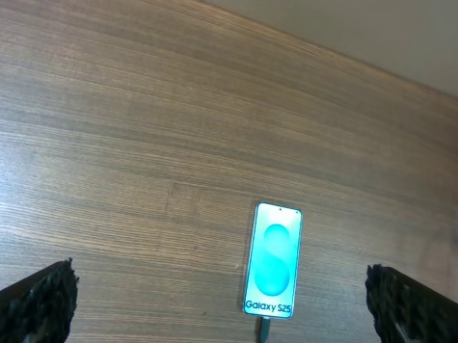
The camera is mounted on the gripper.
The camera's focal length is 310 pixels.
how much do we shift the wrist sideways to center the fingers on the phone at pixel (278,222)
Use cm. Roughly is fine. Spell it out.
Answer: right by seven centimetres
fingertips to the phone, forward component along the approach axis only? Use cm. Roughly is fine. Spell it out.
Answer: twenty-nine centimetres
